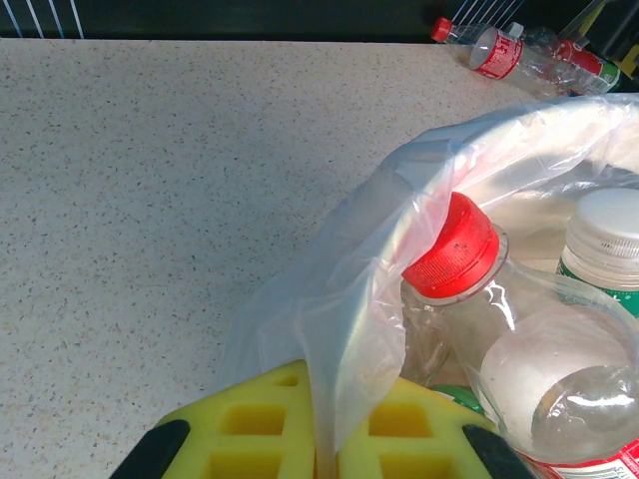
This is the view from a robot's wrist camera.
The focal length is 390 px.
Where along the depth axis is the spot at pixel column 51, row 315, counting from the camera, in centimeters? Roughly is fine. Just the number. 32
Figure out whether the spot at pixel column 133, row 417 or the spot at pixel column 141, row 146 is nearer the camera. spot at pixel column 133, row 417
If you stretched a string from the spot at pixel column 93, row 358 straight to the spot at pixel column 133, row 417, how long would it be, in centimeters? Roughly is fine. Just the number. 6
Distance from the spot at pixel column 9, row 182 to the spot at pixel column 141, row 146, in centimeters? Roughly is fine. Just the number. 12
